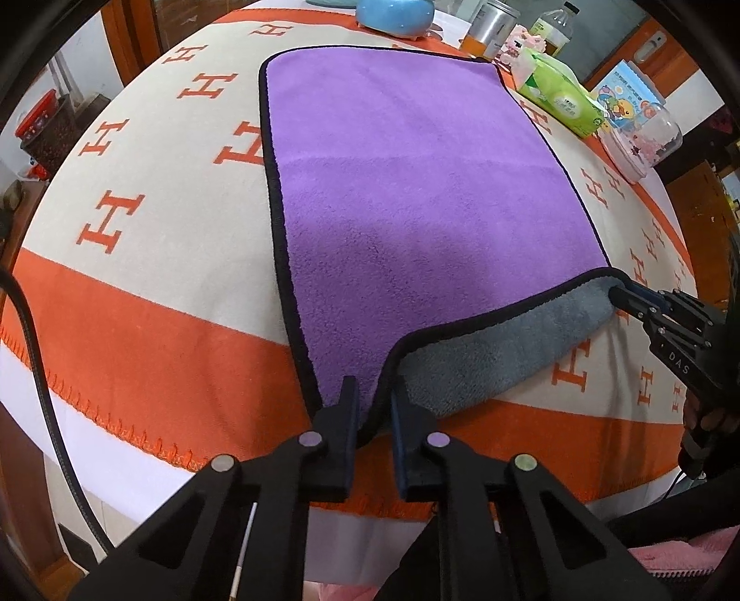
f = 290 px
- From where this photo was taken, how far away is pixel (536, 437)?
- It's 155 mm away.
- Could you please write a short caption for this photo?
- Two grippers hold the near edge of a purple and grey cloth on a table with an orange and cream cover.
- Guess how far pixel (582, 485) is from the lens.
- The camera is 157 mm from pixel (582, 485).
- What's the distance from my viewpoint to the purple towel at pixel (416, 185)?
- Estimated at 170 mm.
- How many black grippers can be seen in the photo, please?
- There are two black grippers, one at the bottom and one at the right.
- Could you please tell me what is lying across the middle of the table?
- It is a purple towel-like cloth with a black border and a grey underside.
